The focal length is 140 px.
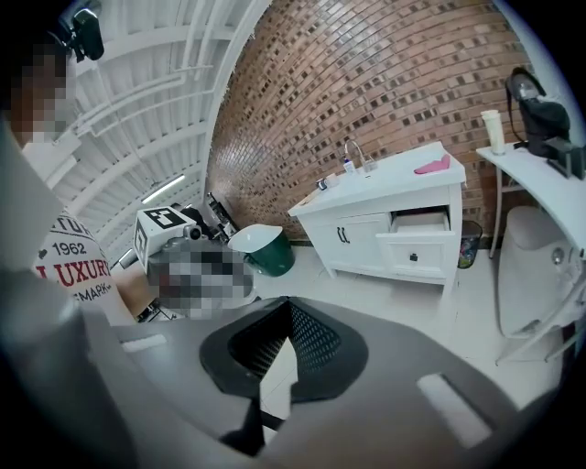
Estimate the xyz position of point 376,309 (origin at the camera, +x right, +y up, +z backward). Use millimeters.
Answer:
(585, -550, -780)

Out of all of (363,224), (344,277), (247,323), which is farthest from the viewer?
(344,277)

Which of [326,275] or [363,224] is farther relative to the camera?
[326,275]

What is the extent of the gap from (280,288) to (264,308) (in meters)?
1.707

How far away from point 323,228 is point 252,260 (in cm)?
128.3

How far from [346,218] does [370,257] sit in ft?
1.076

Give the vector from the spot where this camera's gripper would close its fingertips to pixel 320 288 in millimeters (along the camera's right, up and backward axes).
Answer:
(291, -532, -1181)

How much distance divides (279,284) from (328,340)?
1801 mm

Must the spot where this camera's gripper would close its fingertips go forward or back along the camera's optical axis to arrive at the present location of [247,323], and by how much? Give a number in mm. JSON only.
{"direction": "back", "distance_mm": 38}

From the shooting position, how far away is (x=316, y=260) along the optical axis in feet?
5.652

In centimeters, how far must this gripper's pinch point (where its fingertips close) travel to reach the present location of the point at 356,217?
81.2

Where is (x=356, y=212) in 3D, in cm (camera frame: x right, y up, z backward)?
(39.3, 9.5, -78.3)

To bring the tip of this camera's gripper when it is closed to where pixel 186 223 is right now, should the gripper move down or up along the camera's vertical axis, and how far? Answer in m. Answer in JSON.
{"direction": "up", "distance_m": 0.061}

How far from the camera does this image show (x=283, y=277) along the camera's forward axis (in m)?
1.831

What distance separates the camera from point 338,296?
1.076 meters

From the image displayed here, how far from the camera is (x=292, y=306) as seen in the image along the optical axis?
95mm

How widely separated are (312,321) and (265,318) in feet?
0.097

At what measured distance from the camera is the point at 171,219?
0.588 feet

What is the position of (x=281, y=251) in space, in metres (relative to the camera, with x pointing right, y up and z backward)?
(-0.128, -0.303, -1.826)

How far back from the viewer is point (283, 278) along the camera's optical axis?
5.859 feet

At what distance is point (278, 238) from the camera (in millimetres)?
1800

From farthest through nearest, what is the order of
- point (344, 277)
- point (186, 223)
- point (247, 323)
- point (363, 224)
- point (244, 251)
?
1. point (244, 251)
2. point (344, 277)
3. point (363, 224)
4. point (186, 223)
5. point (247, 323)

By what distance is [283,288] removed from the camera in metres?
1.615

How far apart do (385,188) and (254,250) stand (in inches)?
63.21

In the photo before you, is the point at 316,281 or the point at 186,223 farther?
the point at 316,281

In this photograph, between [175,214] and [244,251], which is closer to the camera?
[175,214]

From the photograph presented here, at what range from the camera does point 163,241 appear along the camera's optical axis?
147mm
